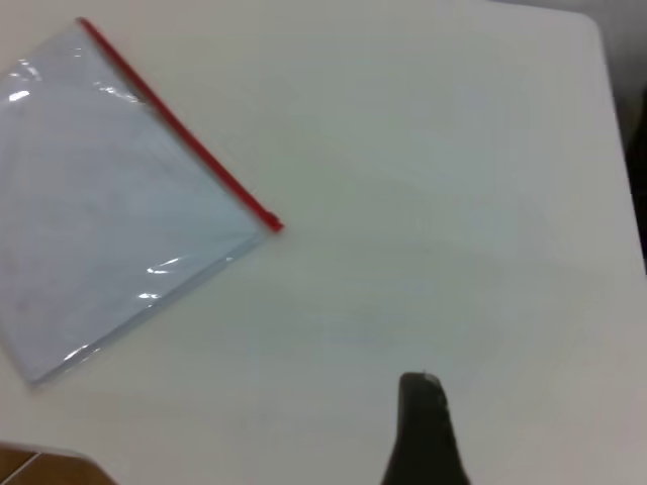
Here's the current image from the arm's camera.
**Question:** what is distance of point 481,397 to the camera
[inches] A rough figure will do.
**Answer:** about 19 inches

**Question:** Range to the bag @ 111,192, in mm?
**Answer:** about 559 millimeters

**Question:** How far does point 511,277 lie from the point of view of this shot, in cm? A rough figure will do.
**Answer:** about 54 centimeters

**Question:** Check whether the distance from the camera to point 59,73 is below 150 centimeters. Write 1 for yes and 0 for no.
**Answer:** 1

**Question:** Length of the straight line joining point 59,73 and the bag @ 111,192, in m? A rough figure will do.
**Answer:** about 0.16 meters

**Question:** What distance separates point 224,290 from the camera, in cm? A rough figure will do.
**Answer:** about 52 centimeters

